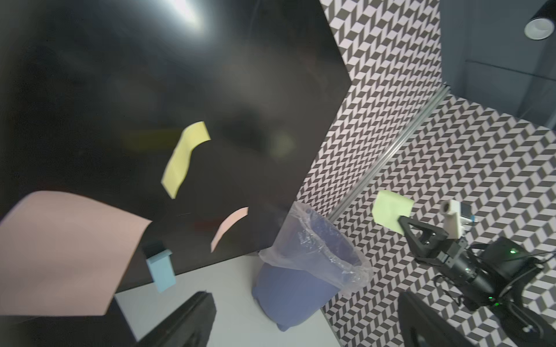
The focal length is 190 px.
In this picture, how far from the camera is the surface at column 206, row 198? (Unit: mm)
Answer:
Somewhere near 237 mm.
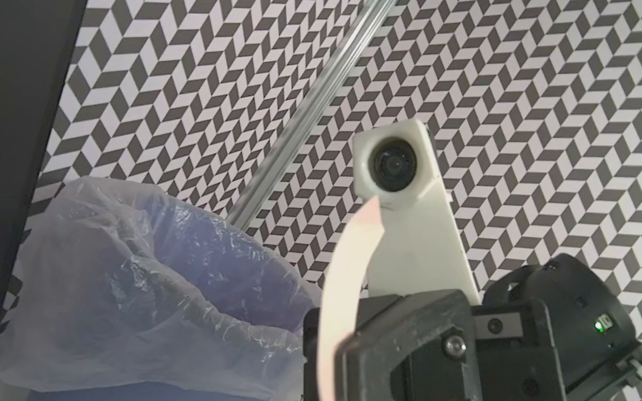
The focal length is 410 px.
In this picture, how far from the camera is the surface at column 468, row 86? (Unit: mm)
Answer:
Somewhere near 734 mm.
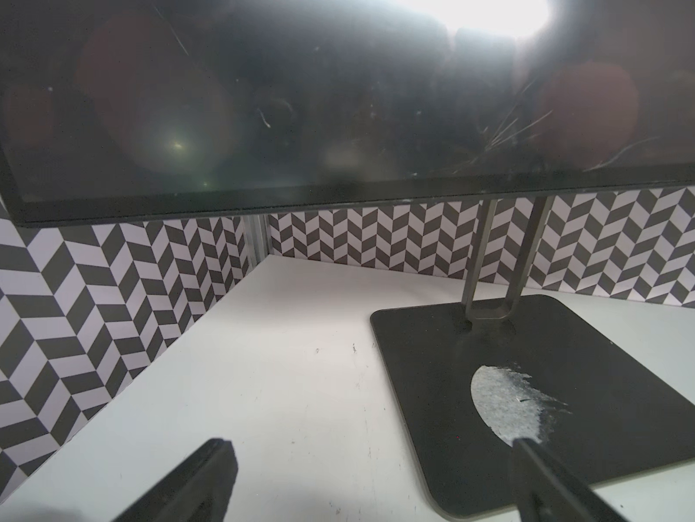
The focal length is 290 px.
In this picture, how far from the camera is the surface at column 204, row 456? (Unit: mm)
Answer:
Somewhere near 77 mm.
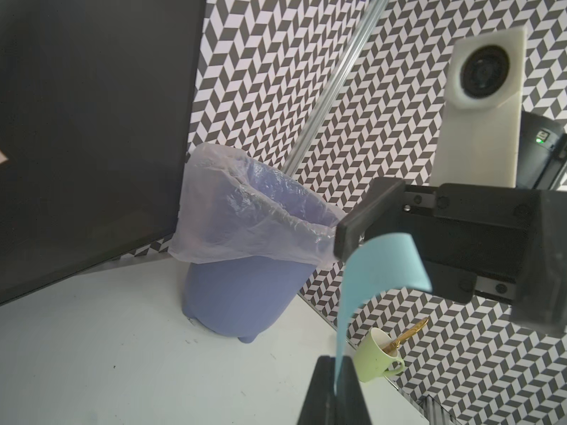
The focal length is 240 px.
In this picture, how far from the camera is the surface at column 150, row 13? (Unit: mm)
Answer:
Somewhere near 183 mm.
